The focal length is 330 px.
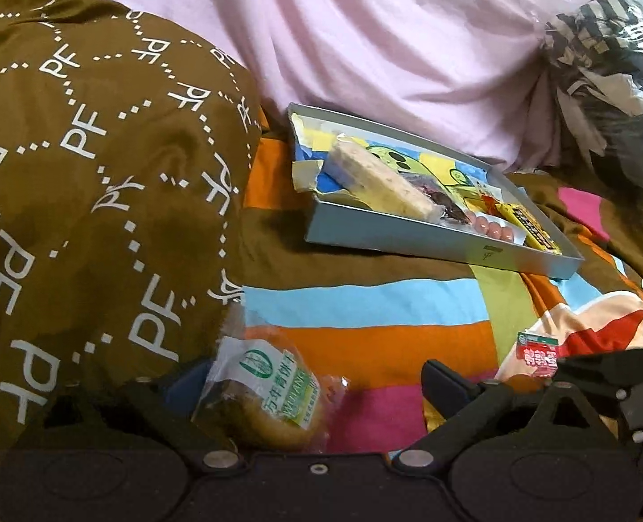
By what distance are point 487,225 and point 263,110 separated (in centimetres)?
29.7

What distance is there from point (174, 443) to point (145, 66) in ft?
0.788

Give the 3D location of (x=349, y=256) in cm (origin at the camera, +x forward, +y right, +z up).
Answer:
(25.5, 2.2, 0.4)

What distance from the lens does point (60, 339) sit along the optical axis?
9.5 centimetres

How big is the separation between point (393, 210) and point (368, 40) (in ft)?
1.008

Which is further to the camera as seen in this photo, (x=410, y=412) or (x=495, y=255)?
(x=495, y=255)

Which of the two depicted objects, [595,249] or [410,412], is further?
[595,249]

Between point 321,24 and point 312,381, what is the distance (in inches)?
16.97

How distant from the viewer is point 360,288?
23.5 centimetres

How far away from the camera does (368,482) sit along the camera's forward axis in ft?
0.164

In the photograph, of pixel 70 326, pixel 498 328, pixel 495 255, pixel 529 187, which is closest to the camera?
pixel 70 326

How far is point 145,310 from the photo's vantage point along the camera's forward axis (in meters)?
0.128

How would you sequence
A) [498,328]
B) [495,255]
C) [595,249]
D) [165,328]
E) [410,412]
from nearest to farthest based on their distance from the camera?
[165,328]
[410,412]
[498,328]
[495,255]
[595,249]

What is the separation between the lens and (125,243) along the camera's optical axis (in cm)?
12.8

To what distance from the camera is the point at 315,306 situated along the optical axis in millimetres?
212

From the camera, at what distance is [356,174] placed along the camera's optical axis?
0.962 ft

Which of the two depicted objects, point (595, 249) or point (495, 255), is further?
point (595, 249)

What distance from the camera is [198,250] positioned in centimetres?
17.4

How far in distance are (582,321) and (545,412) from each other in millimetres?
299

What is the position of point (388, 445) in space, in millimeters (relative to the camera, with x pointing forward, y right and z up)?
(156, 36, -98)

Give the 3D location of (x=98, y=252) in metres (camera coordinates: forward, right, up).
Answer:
(0.119, -0.094, 0.005)

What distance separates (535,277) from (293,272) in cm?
26.1

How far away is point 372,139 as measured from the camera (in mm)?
439
